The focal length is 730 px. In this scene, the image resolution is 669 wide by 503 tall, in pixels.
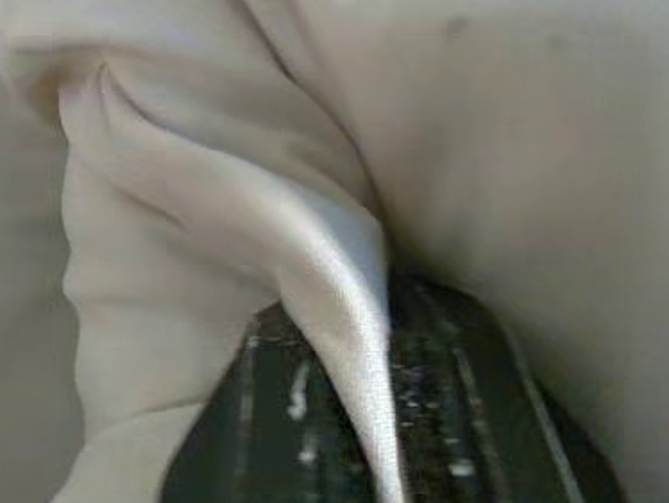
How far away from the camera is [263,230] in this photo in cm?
7.6

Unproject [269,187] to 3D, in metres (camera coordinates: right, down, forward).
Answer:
(-0.007, -0.007, 0.078)

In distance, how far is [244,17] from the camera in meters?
0.091

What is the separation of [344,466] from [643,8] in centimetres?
4.8

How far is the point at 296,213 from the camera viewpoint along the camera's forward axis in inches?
2.92

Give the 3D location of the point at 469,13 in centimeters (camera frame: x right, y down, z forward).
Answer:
(1.3, -2.4, 7.2)

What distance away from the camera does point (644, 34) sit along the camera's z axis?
2.60 inches

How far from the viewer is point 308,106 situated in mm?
90

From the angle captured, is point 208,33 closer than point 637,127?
No

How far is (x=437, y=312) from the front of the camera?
0.076m

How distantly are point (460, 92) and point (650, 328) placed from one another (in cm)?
3.0

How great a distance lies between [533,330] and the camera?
8.1cm

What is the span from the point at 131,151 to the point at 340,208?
33 millimetres

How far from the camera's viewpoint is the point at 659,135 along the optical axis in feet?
0.220

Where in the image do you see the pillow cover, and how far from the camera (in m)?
(244, 201), 0.079 m

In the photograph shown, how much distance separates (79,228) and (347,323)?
66 millimetres
